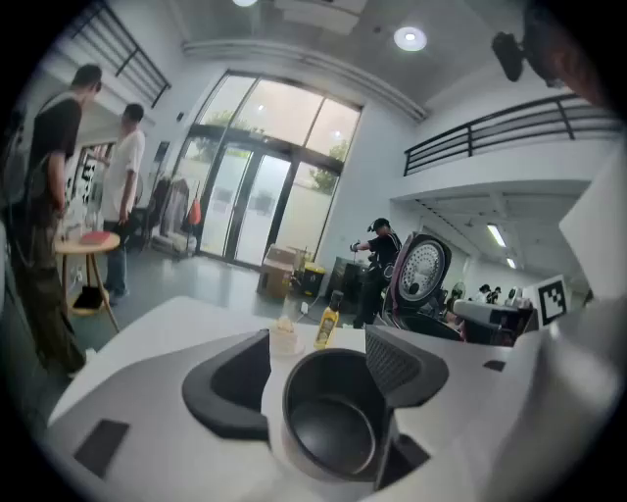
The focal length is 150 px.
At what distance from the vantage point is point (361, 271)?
226.3cm

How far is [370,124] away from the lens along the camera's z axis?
2.550 metres

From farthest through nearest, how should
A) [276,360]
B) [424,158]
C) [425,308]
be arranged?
[425,308] > [424,158] > [276,360]

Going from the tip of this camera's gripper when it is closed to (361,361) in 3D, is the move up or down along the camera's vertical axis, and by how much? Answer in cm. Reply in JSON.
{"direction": "down", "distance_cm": 17.3}

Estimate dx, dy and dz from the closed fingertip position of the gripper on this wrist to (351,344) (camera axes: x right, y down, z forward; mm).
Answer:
(128, 304, 411)

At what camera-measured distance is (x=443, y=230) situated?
132.74 inches

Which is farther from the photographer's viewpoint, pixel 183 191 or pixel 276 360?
pixel 183 191

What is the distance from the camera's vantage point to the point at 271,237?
2.919 m

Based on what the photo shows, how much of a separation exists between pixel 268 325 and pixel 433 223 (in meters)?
4.411

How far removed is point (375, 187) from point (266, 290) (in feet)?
9.478

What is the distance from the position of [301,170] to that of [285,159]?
1.284ft

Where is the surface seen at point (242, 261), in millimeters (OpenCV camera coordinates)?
(-1544, 157, 2888)

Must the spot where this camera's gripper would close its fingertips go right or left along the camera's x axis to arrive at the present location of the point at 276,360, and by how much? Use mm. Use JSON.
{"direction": "left", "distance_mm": 119}

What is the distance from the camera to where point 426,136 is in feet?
7.488

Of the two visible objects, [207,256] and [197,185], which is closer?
[197,185]

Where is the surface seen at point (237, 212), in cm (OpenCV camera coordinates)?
(-157.7, -83.0, 268.9)

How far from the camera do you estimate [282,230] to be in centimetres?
294.5

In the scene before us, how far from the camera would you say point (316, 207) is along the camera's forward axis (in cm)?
298.5

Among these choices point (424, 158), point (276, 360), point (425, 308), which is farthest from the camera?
point (425, 308)

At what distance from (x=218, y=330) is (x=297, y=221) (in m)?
2.739

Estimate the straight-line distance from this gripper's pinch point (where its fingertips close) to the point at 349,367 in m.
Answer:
0.254

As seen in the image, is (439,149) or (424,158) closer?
(439,149)

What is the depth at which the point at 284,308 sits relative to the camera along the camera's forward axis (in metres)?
2.010

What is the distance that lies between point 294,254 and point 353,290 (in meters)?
1.189

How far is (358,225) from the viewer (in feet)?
9.572

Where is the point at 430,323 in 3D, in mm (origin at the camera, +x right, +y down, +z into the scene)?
(418, 255, 434)

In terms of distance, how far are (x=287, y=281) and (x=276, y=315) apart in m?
0.580
